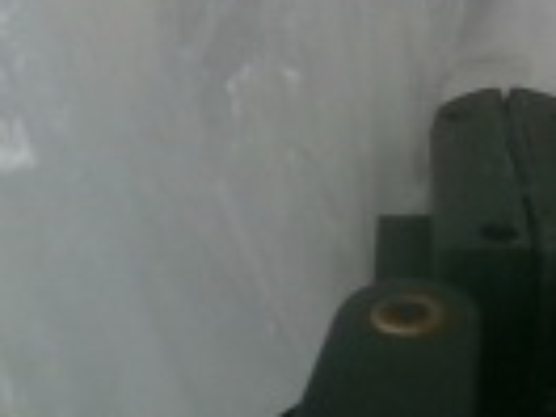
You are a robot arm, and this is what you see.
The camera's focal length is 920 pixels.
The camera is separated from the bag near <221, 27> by 0.119 meters.
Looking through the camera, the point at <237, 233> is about 0.123 meters away.
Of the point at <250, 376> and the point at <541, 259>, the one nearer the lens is the point at <541, 259>.
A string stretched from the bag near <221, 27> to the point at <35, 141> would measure 0.028 meters.
